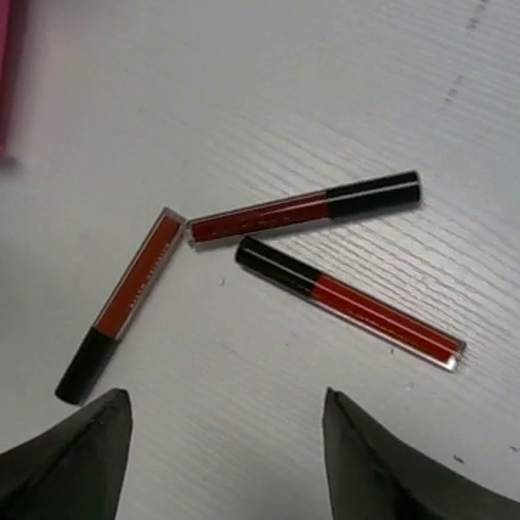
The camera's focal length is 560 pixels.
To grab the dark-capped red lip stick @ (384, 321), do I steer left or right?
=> The answer is right.
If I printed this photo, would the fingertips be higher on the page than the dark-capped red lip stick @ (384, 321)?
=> No.
